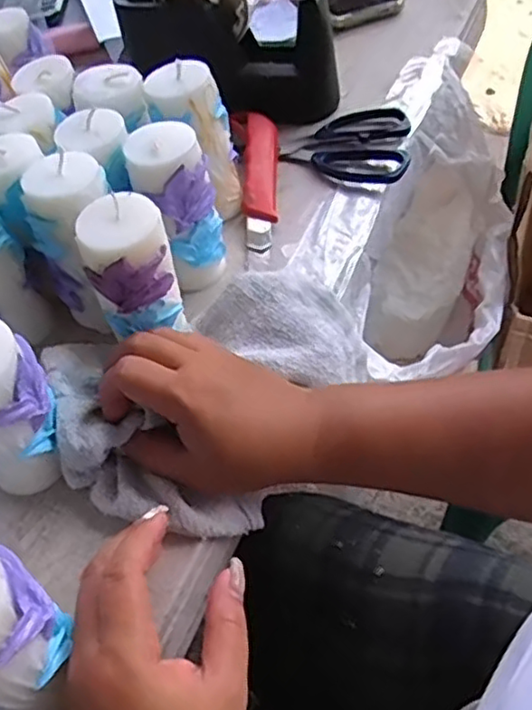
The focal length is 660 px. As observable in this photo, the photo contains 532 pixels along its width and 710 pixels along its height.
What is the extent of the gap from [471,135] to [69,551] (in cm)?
51.4

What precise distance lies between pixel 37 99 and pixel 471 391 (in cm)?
34.3

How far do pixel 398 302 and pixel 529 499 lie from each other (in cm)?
44.3

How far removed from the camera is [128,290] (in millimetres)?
368

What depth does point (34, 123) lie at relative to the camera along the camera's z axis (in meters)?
0.44

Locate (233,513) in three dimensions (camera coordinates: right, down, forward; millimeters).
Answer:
(-18, 88, 366)

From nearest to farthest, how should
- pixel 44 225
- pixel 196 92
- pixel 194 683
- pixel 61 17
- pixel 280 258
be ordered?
pixel 194 683 → pixel 44 225 → pixel 196 92 → pixel 280 258 → pixel 61 17

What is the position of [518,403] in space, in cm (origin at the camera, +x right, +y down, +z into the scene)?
(12.6, 2.4, 33.3)

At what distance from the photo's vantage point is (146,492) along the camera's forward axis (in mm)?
362

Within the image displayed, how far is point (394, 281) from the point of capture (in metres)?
0.72

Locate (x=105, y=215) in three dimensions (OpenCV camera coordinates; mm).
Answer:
(-87, -75, 354)

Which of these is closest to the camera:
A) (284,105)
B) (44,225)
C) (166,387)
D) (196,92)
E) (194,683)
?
(194,683)

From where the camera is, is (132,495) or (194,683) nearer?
(194,683)

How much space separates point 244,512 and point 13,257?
21.8 centimetres

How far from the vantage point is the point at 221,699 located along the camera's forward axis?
0.28 meters

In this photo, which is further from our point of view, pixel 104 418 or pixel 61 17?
pixel 61 17

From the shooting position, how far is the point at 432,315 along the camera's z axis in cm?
74.7

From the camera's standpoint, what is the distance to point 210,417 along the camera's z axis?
1.103ft

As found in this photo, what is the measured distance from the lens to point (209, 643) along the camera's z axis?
29.8 cm

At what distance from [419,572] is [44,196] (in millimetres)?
355

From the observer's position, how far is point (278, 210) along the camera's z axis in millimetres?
502

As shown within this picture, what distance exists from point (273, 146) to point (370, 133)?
8.1 cm

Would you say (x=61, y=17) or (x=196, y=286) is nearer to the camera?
(x=196, y=286)
